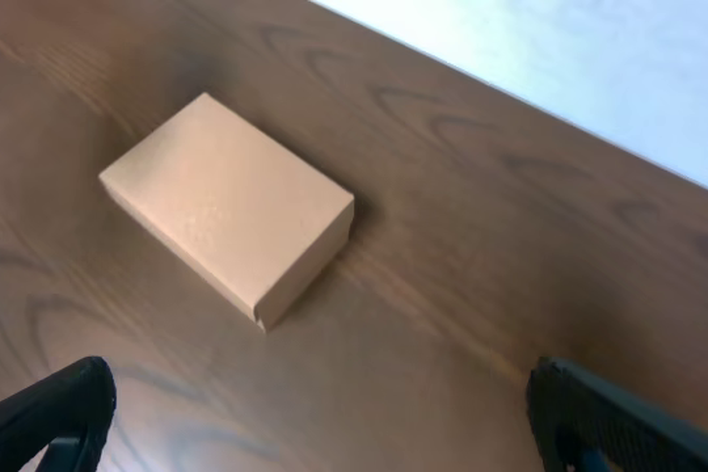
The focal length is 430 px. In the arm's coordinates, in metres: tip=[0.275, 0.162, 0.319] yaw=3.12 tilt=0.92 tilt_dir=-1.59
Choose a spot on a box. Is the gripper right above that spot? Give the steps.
Box: at (244, 210)
Going straight down, the gripper lands at: (317, 444)
Offset right in the image ~ -0.066 m
Offset up in the image ~ 0.182 m
Image right, in the arm's axes = (cos(yaw), sin(yaw)) = (cos(3.12), sin(3.12)) = (-1.000, 0.022)
Image up, in the arm's axes = (-sin(yaw), cos(yaw)) = (-0.022, -1.000)
Move = offset right * image right + offset up * image up = -0.066 * (-1.000, 0.022) + 0.182 * (-0.022, -1.000) = (0.062, -0.183) m
Goal = tip + move = (0.275, 0.162) + (0.062, -0.183) = (0.337, -0.021) m
Distance to move = sqrt(0.062**2 + (-0.183)**2) = 0.193 m
Lined up (within 0.02 m)? 0.193 >= 0.02, so no
